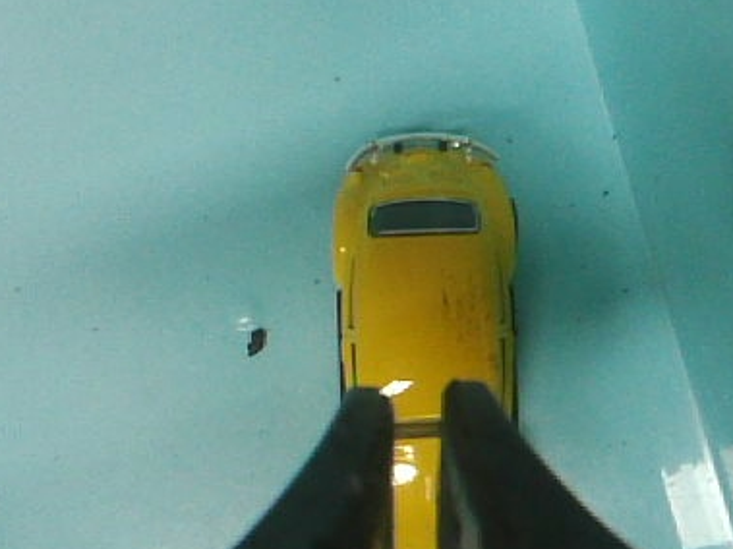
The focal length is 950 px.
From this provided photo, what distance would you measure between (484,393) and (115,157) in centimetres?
18.0

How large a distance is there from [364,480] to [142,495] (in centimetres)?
18.5

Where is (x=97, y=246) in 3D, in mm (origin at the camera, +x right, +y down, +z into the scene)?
(-72, -8, 262)

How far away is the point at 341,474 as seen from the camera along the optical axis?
0.294 feet

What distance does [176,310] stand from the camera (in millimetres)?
260

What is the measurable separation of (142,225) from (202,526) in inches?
3.21

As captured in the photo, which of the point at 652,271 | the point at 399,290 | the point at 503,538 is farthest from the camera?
the point at 652,271

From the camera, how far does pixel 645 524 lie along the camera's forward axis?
0.249 meters

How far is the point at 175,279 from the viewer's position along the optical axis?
260mm

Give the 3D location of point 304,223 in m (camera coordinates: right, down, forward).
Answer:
(-0.017, -0.014, 0.257)

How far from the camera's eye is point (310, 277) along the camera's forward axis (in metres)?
0.257

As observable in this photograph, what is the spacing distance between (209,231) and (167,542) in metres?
0.083

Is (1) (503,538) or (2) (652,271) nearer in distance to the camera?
(1) (503,538)

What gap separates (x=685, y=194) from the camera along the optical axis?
0.228 metres

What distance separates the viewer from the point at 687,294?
24.0 centimetres

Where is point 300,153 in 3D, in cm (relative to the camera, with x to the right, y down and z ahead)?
(-1.8, -3.3, 25.8)

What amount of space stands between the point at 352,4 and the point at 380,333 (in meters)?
0.098

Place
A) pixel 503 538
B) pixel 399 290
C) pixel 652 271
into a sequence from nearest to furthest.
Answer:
pixel 503 538 < pixel 399 290 < pixel 652 271

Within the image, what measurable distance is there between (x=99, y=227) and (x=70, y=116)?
0.102 ft

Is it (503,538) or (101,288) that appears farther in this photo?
(101,288)

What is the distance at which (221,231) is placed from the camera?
0.259 m

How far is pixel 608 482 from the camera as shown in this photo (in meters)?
0.250

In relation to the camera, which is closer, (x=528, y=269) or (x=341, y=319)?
(x=341, y=319)
